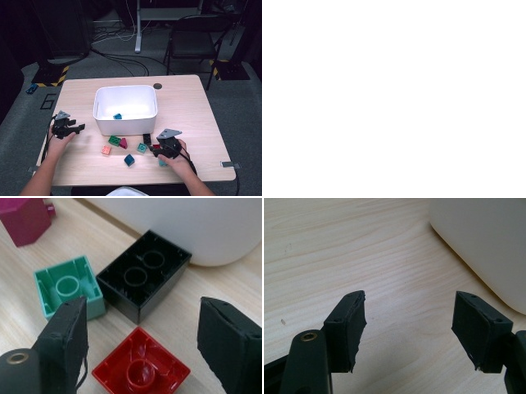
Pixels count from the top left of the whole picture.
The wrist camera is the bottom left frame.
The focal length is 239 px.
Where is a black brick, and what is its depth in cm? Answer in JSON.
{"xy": [143, 274], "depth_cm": 13.5}
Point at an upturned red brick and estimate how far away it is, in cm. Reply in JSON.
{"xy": [140, 371], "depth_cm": 11.0}
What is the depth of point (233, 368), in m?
0.073
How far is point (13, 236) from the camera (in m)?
0.167
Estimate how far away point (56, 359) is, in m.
0.069
